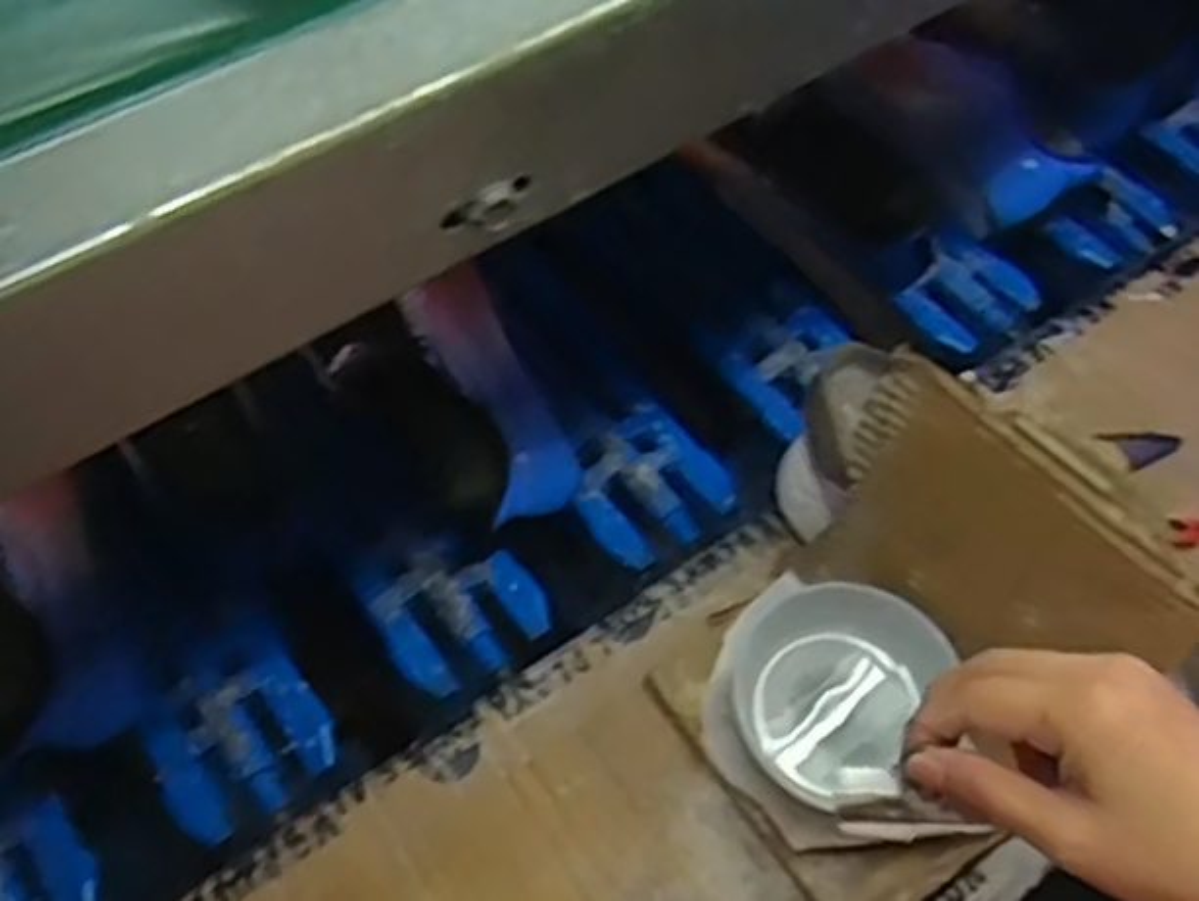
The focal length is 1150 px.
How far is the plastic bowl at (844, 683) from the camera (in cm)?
57.5
